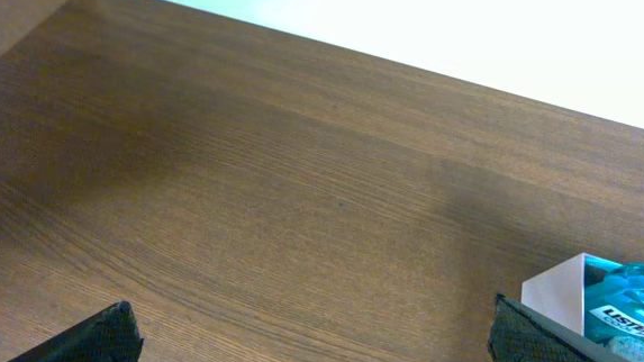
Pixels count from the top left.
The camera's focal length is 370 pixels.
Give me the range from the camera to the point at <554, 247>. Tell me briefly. Approximately 0.40m.
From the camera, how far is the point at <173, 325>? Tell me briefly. Looks like 0.34m.
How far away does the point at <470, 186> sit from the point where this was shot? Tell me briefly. 0.44m, roughly.
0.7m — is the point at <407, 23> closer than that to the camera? Yep.
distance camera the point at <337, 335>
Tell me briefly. Approximately 0.34m.
